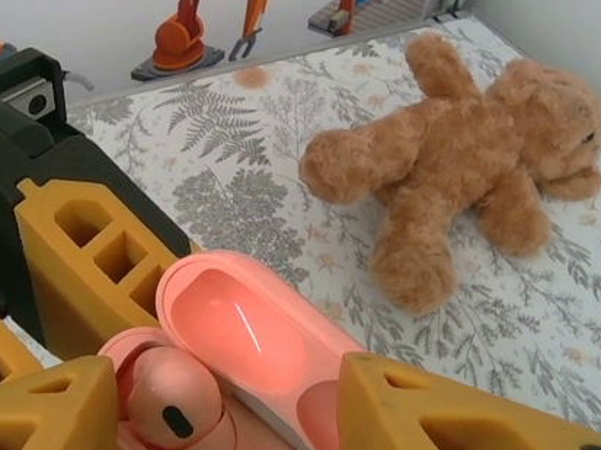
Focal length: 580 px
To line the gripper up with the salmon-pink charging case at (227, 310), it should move 0 mm to the right and 3 mm up.
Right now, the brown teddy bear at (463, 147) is 445 mm from the gripper tips.
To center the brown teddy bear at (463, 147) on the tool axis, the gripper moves 202 mm to the right and 122 mm down.
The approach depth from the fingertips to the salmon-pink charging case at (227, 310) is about 14 mm.
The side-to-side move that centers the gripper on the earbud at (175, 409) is 9 mm to the left.
